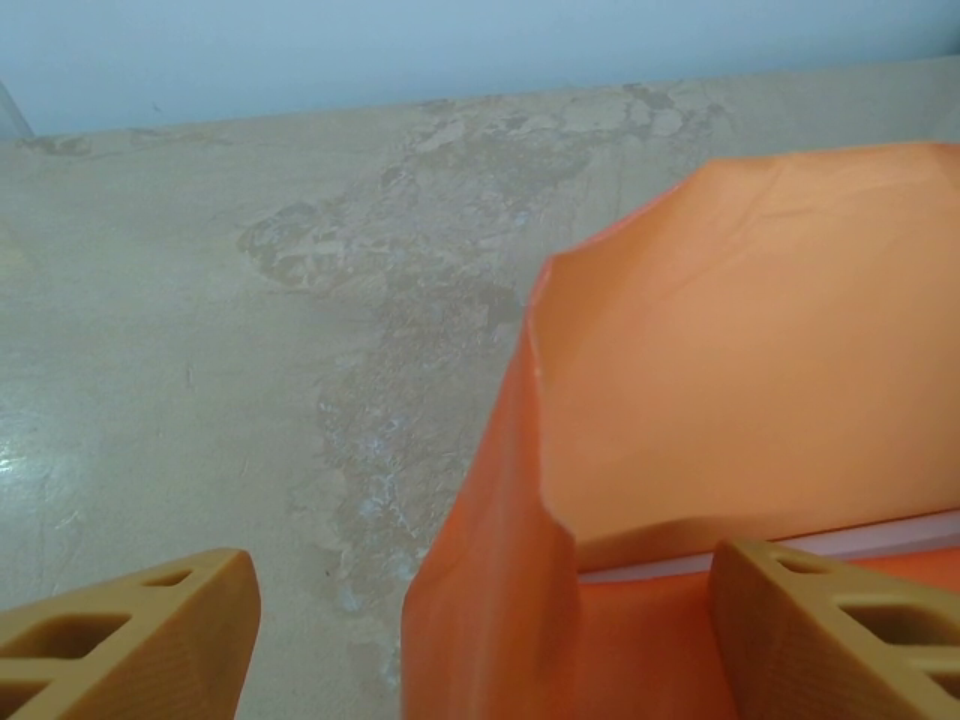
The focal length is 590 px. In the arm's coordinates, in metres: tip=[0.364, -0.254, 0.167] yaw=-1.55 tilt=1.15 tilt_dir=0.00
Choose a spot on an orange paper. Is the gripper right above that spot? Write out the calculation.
Orange paper: at (735, 366)
Spot straight below the gripper: (453, 718)
Error right in the picture ≈ 0.038 m
Error up in the picture ≈ 0.023 m
Picture right, in the arm's axes = (cos(yaw), sin(yaw)) = (cos(-1.55), sin(-1.55)) = (0.021, -1.000)
Picture up, in the arm's axes = (-sin(yaw), cos(yaw)) = (1.000, 0.021)
Move = error right × picture right + error up × picture up = 0.038 × (0.021, -1.000) + 0.023 × (1.000, 0.021) = (0.024, -0.038) m
Goal = tip + move = (0.364, -0.254) + (0.024, -0.038) = (0.388, -0.292) m
Length of the move = √(0.024² + (-0.038)²) = 0.045 m
Lined up (within 0.02 m)? 0.045 ≥ 0.02, so no
